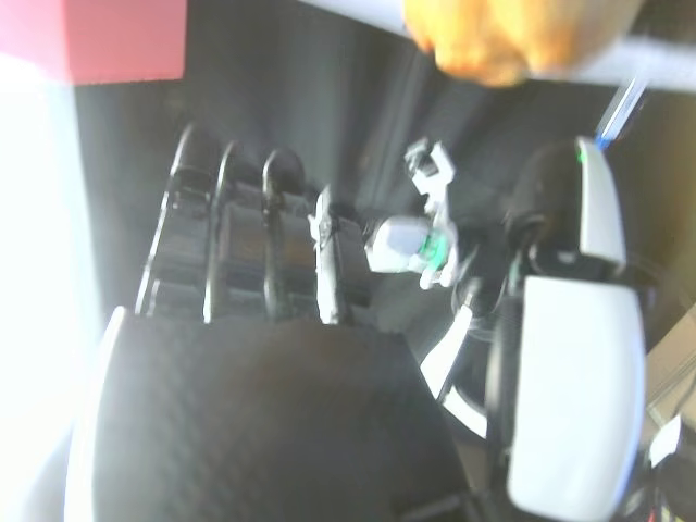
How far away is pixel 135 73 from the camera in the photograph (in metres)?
0.149

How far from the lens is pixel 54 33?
111 millimetres

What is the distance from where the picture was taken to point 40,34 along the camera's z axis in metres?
0.111

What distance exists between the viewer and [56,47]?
0.369ft
